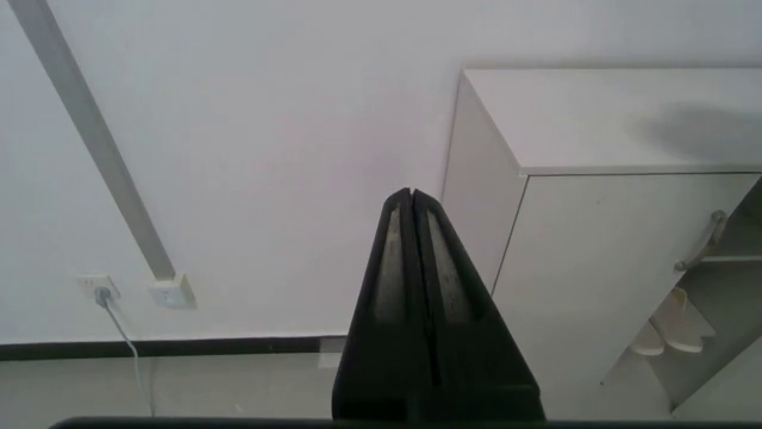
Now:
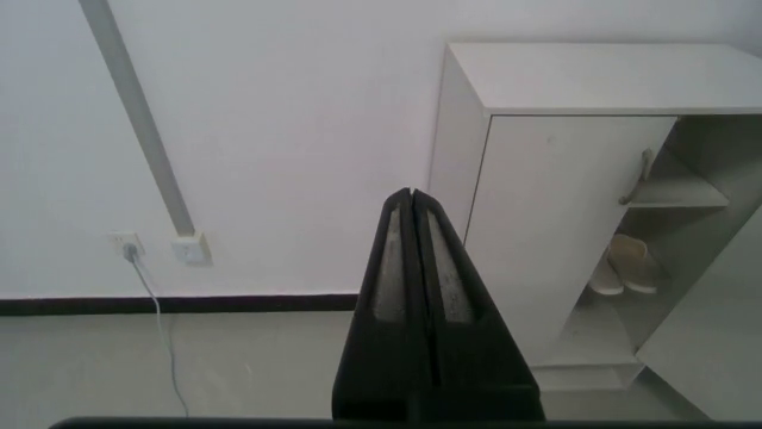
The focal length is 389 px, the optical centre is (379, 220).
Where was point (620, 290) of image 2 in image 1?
[661, 350]
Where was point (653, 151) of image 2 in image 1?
[725, 213]
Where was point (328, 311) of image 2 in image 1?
[325, 354]
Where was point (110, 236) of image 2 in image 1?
[79, 279]
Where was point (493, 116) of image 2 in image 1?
[530, 176]
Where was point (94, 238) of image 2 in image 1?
[61, 282]
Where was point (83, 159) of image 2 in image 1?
[42, 198]
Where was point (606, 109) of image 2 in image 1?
[674, 165]
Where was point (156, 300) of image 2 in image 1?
[131, 344]
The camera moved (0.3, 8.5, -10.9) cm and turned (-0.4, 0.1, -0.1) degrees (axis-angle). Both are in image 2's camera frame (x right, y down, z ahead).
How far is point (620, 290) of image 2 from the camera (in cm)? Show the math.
Same point in image 1: (661, 350)
Lens distortion: small
With the camera's turn undone = (661, 350) rotated by (0.4, -0.1, 0.1) degrees = (659, 347)
Shift in y = 347 - 290 = 57 px
Pixels from centre = 347 - 220 = 127 px
Depth = (focal length * move down - pixels from centre * move ahead) / shift = (389 * 8.5 - 127 * (-10.9)) / 57 = (3306.5 - (-1384.3)) / 57 = 4690.8 / 57 = 82.3 cm
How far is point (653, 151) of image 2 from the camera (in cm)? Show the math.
Same point in image 1: (725, 213)
Lens distortion: small
With the camera's turn undone = (725, 213) rotated by (0.4, -0.1, 0.1) degrees = (724, 211)
Shift in x = 724 - 653 = 71 px
Pixels from centre = 724 - 379 = 345 px
Depth = (focal length * move right - pixels from centre * move ahead) / shift = (389 * 0.3 - 345 * (-10.9)) / 71 = (116.7 - (-3760.5)) / 71 = 3877.2 / 71 = 54.6 cm
